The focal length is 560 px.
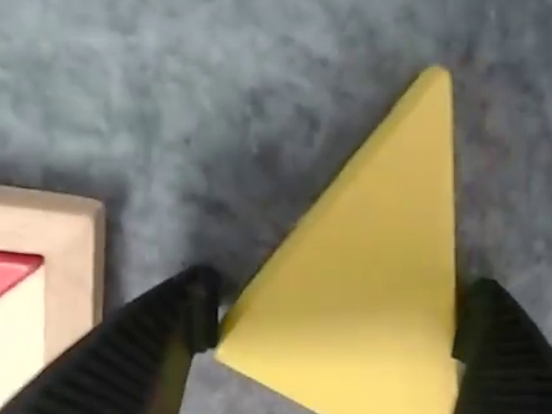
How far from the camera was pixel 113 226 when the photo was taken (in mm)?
110

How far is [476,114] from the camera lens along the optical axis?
0.336 feet

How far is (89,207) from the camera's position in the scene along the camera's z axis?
0.335 feet

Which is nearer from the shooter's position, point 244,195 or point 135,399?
point 135,399

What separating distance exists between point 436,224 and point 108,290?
0.067m

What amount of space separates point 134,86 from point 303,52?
0.101 feet

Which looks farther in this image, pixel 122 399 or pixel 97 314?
pixel 97 314

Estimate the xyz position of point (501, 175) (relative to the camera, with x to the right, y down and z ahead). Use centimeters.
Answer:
(4.2, -0.6, 10.7)

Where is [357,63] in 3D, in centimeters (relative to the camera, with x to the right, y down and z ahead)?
(1.4, -2.5, 9.8)

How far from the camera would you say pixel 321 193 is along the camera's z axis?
108 millimetres

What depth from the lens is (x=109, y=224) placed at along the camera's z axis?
0.110 metres

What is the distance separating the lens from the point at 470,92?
0.101 meters

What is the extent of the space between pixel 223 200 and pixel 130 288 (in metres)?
0.028

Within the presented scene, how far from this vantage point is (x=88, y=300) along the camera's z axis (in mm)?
107

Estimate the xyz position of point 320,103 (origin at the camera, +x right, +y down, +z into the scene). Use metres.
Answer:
(0.008, -0.019, 0.101)

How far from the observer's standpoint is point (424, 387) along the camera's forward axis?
0.390 feet

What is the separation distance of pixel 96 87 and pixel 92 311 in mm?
43

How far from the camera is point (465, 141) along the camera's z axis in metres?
0.104

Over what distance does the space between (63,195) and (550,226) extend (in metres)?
0.094

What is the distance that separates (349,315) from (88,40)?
7.1cm
